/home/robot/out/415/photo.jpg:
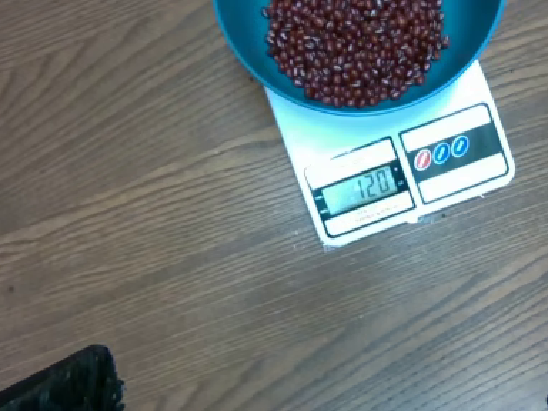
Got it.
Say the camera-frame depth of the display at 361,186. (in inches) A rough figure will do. 13 inches
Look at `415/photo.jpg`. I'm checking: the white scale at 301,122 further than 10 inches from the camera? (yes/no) yes
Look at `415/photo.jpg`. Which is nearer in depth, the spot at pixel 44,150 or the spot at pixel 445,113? the spot at pixel 445,113
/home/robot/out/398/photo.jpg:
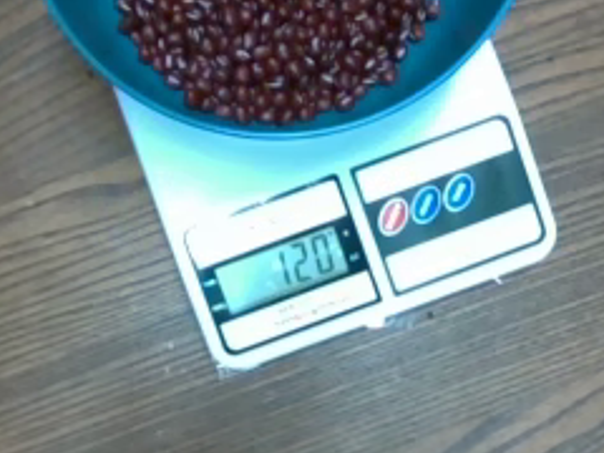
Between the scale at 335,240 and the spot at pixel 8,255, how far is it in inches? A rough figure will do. 6 inches
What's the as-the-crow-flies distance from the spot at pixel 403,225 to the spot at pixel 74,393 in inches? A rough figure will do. 6 inches
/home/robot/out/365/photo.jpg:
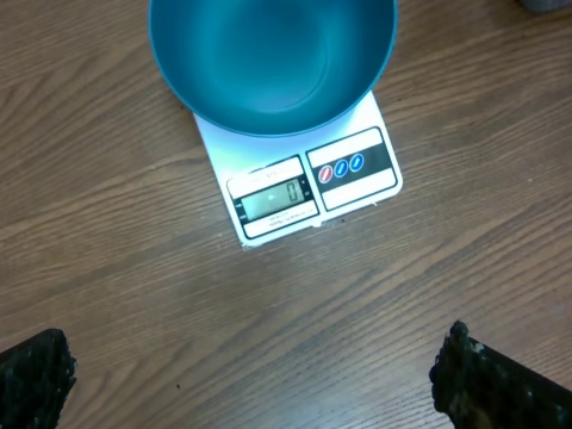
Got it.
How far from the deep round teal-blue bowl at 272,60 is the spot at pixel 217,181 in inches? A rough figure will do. 5 inches
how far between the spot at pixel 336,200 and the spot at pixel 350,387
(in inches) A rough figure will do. 7 inches
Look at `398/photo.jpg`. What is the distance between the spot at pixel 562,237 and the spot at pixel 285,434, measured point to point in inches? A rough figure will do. 6 inches
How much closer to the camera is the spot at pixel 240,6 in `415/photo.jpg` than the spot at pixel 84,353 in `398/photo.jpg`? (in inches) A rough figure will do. 2 inches
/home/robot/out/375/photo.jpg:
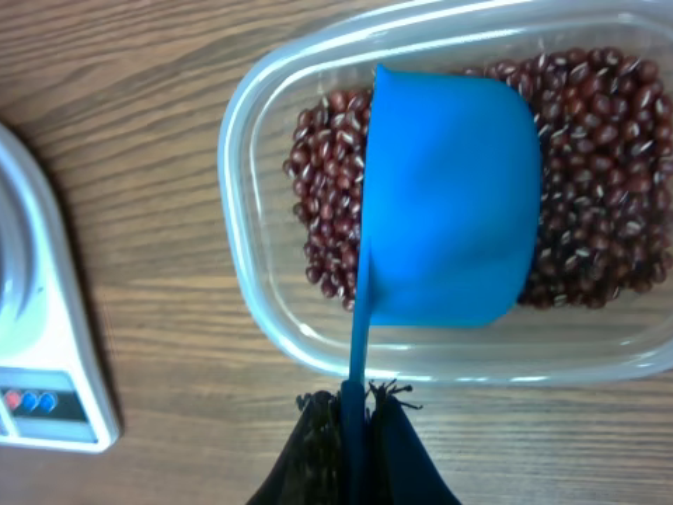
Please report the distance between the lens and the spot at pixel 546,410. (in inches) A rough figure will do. 9 inches
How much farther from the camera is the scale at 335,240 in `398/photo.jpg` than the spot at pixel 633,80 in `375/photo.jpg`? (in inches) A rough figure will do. 8 inches
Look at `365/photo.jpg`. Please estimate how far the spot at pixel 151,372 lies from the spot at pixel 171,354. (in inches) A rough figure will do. 1 inch
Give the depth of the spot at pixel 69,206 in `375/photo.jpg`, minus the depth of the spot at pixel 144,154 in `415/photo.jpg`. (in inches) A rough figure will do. -4 inches
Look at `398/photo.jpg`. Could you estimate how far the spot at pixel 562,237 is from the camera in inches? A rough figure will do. 14 inches
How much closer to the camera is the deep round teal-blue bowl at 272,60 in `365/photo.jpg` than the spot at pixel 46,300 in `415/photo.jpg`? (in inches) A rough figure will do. 2 inches
